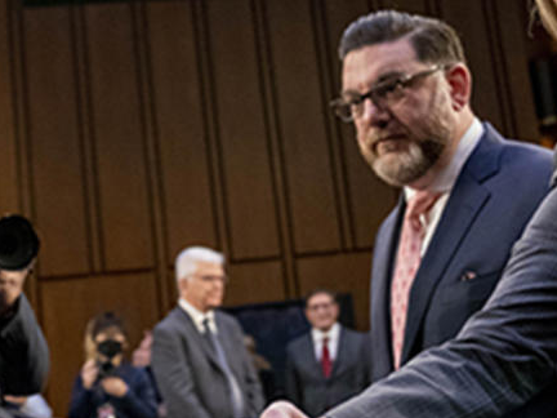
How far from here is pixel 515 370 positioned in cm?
140

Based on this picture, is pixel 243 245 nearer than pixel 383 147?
No

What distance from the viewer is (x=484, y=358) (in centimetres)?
140

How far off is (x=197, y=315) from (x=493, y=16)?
4029 mm

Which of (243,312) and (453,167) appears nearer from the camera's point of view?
(453,167)

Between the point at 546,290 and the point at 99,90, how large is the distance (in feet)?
22.6

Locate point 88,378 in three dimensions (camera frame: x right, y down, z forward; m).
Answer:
(-1.02, 0.91, 5.44)

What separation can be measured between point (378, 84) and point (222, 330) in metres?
3.71

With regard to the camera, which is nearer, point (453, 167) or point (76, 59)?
point (453, 167)

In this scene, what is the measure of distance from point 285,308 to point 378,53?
544 centimetres

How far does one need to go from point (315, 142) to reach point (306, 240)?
0.80 metres

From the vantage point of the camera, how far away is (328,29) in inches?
324

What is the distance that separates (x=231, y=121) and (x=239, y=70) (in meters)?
0.43

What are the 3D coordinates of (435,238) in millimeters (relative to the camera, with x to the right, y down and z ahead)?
(304, 56, 1929)

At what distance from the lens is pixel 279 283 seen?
7.78 m

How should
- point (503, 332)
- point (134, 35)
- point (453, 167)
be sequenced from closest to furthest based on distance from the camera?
point (503, 332)
point (453, 167)
point (134, 35)

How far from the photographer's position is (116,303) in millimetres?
7626

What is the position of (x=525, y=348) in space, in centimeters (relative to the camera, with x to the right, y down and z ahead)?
(35, 20, 141)

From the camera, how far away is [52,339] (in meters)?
7.44

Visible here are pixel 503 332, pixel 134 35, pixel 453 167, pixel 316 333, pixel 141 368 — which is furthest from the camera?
pixel 134 35

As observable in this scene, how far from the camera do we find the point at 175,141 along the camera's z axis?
7.99 metres

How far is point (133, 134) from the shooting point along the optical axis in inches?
314

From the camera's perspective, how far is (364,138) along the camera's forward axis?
225 centimetres
